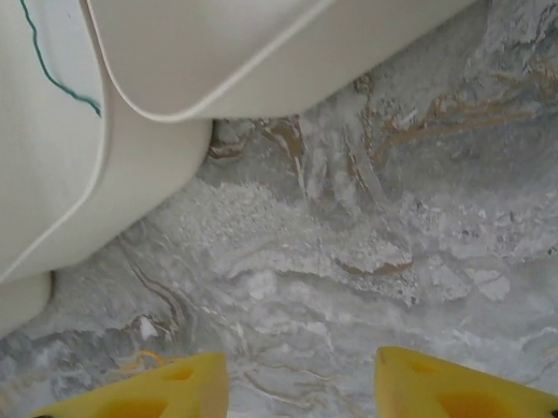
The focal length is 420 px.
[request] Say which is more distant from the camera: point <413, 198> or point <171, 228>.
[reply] Point <171, 228>
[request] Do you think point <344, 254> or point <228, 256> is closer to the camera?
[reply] Point <344, 254>
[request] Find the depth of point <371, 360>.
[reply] 20.1 cm
